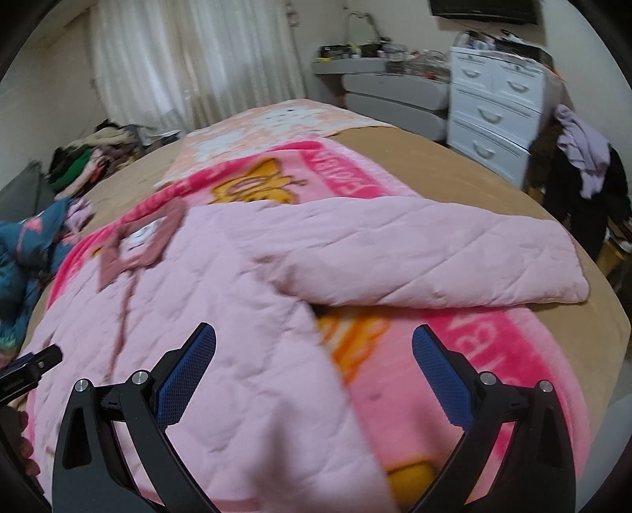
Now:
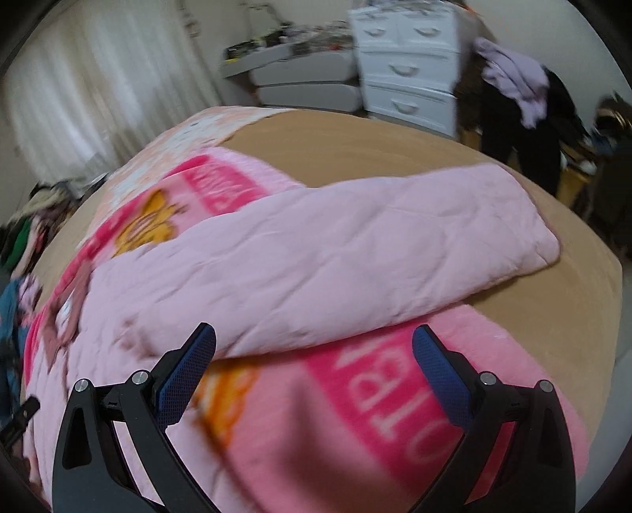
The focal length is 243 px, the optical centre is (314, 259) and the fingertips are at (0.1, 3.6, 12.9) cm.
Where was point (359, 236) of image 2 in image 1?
[473, 244]
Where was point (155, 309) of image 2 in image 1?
[311, 252]
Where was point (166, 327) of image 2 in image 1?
[327, 268]
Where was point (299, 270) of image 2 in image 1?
[440, 254]
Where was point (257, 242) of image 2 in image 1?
[401, 227]
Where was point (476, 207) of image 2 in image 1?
[542, 247]
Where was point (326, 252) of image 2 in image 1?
[454, 248]
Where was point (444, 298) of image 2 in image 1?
[519, 298]
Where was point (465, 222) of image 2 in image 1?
[534, 255]
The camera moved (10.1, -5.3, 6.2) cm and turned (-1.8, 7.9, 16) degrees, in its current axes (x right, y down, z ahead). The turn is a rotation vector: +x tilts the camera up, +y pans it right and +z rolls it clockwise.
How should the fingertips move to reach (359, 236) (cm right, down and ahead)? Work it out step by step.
In image 1: (473, 244)
Lens distortion: too large to triangulate
Depth by eye ≈ 19.8 cm
Right of the camera = (x − centre x) × depth / focal length = (359 − 314) × 19.8 / 243 = 3.7 cm
Down from the camera = (y − centre y) × depth / focal length = (236 − 259) × 19.8 / 243 = -1.9 cm
From the fingertips = (right, down, depth) − fingertips = (3.7, -1.9, 19.8) − (0.1, 3.6, 12.9) = (3.6, -5.5, 6.9) cm
Would closing now pinch that exact spot? no
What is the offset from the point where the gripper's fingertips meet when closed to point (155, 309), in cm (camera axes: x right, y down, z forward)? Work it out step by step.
In image 1: (311, 252)
Lens distortion: too large to triangulate
Depth by eye ≈ 17.5 cm
Right of the camera ≈ -13.8 cm
Down from the camera ≈ 4.4 cm
From the fingertips = (right, down, depth) − fingertips = (-13.8, 4.4, 17.5) − (0.1, 3.6, 12.9) = (-13.9, 0.8, 4.6) cm
Would closing now pinch that exact spot? no
